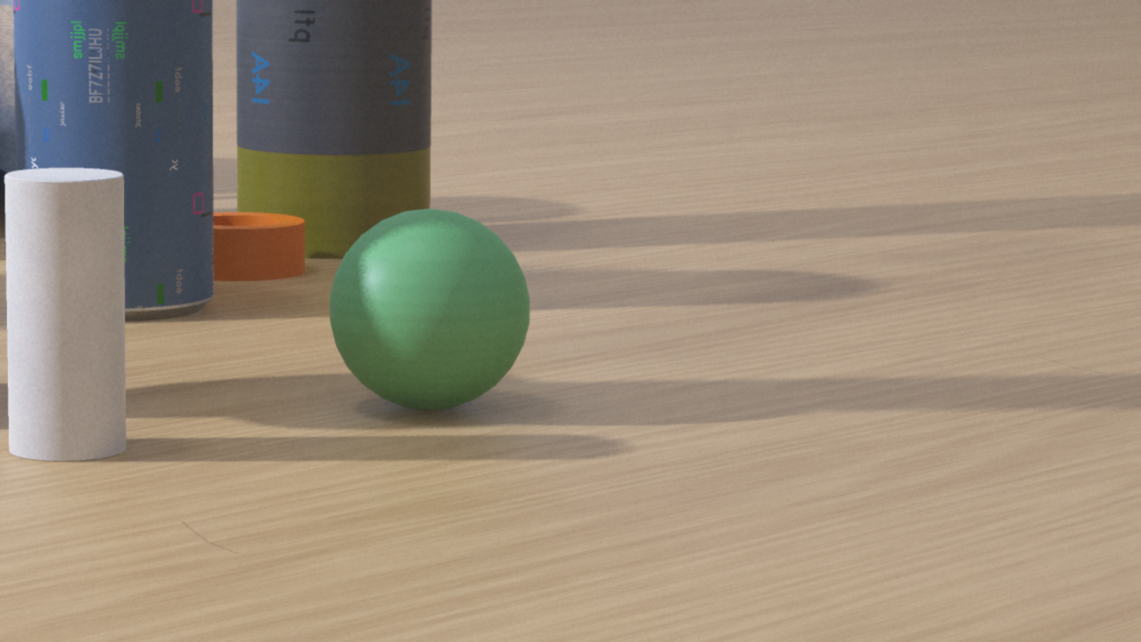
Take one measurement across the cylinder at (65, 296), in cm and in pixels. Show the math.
Physical size ≈ 7.6 cm
Opposite edges: (64, 168), (67, 461)
Size in pixels = √((67 - 64)² + (461 - 168)²) = 293 px
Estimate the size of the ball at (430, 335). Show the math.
Physical size ≈ 5.6 cm
Opposite edges: (430, 209), (430, 409)
Size in pixels = 409 - 209 = 200 px
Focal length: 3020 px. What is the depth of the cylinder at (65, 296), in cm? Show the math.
Depth = focal length · physical size / size in pixels = 3020 · 7.6 / 293 = 78.3 cm
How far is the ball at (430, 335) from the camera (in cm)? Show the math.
Depth = focal length · physical size / size in pixels = 3020 · 5.6 / 200 = 84.6 cm
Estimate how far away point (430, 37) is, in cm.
117.5
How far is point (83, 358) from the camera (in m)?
0.78
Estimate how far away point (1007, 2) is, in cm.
308.6
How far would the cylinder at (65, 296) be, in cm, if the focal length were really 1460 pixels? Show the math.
Depth = focal length · physical size / size in pixels = 1460 · 7.6 / 293 = 37.9 cm
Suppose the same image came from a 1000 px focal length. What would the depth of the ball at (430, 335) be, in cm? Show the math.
Depth = focal length · physical size / size in pixels = 1000 · 5.6 / 200 = 28.0 cm
